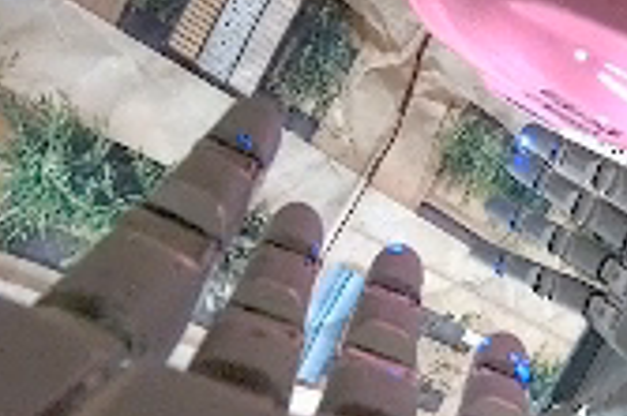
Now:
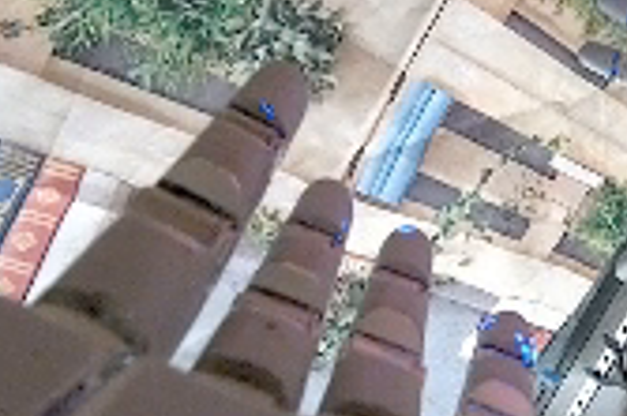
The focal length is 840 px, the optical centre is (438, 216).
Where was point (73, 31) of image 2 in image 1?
[10, 226]
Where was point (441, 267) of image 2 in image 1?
out of view
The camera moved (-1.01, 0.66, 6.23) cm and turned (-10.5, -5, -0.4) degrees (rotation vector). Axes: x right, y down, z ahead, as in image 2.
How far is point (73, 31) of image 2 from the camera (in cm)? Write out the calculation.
In image 1: (10, 226)
Lens distortion: small, but non-square pixels can throw off triangulation
Estimated depth ≈ 60.0 cm
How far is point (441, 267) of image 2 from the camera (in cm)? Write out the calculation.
In image 1: out of view, so can't triangulate
Estimated depth ≈ 92.2 cm
